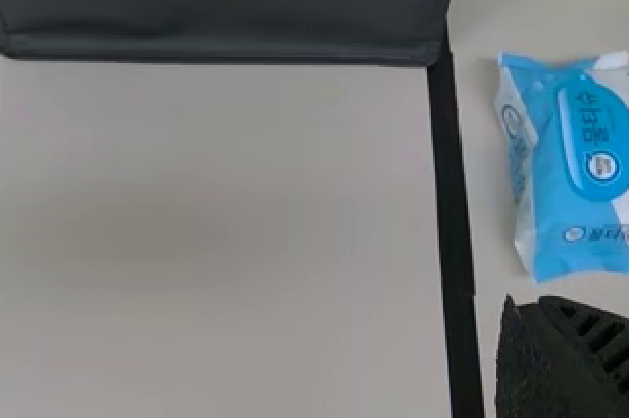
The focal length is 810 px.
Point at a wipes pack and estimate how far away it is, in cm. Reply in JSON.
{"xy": [595, 211], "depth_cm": 43.9}
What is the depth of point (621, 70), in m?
0.487
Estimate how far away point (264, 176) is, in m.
0.504
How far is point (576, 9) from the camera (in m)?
0.566
